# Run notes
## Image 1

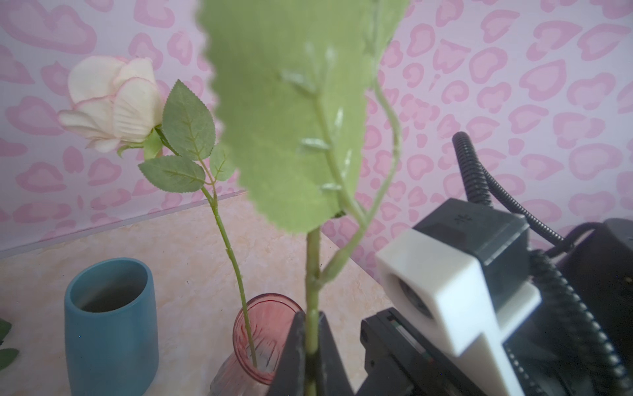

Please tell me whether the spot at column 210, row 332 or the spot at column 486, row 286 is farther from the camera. spot at column 210, row 332
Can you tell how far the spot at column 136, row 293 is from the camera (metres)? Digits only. 0.285
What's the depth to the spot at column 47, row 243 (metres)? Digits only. 0.451
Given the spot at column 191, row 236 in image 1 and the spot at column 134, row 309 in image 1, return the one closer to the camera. spot at column 134, row 309 in image 1
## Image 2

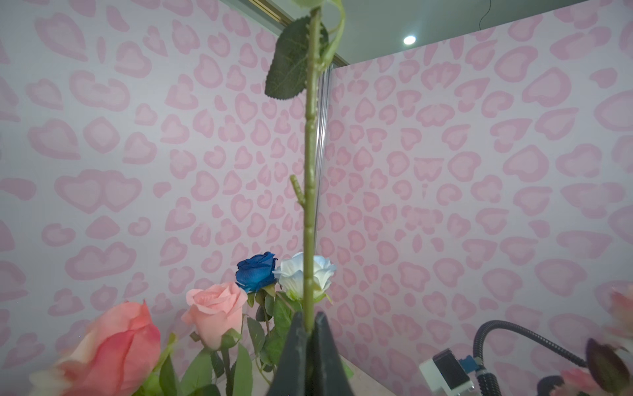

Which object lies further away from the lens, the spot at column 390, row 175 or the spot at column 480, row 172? spot at column 390, row 175
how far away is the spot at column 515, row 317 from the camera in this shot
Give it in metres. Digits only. 0.511
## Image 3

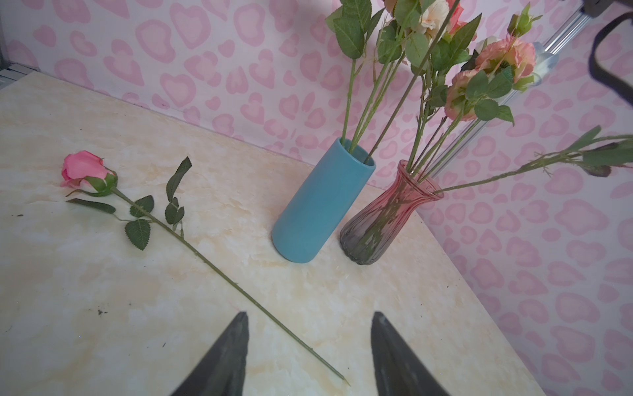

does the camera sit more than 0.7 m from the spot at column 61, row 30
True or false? false
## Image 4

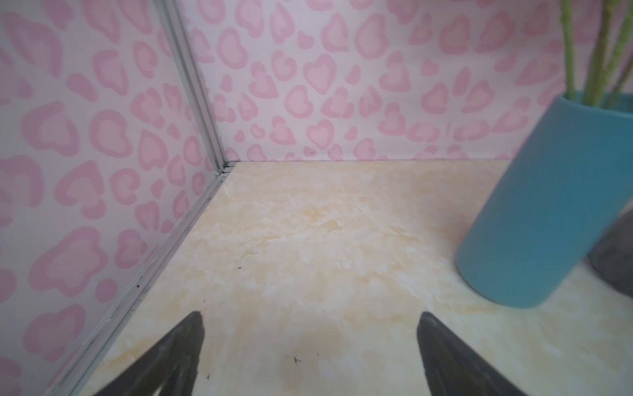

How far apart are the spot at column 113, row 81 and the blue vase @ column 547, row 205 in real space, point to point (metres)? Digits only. 0.585
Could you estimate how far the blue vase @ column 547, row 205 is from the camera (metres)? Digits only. 0.198
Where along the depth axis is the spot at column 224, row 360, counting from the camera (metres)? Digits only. 0.253
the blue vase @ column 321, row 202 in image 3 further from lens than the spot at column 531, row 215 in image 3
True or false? false
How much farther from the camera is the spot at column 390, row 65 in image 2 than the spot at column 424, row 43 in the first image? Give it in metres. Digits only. 0.095
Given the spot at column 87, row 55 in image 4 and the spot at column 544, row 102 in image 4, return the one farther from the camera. spot at column 544, row 102 in image 4
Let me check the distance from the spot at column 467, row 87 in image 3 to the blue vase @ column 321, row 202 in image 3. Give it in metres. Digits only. 0.309
